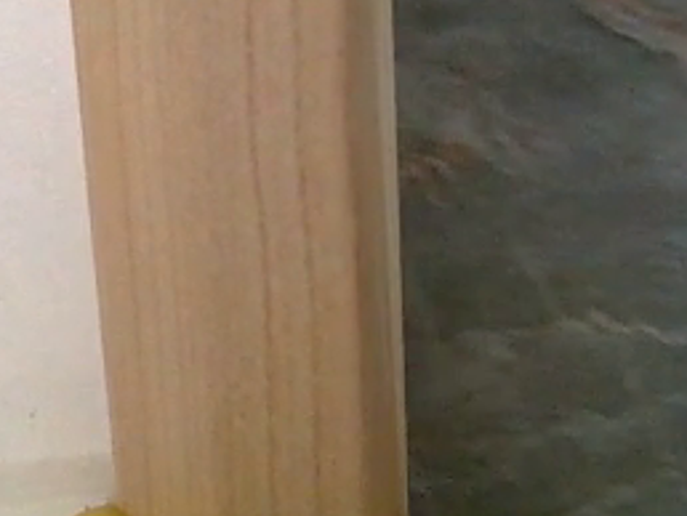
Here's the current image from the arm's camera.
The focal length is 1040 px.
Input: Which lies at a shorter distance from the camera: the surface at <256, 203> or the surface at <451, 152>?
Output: the surface at <256, 203>
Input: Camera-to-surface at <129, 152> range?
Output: 7.4 centimeters
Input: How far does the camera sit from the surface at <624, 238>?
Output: 9.1 centimeters
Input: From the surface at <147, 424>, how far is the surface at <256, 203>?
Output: 2.0 centimeters
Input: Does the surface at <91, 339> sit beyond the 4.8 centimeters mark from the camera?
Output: yes
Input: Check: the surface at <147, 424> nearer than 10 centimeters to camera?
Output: yes
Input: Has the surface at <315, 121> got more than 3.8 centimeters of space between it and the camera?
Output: yes
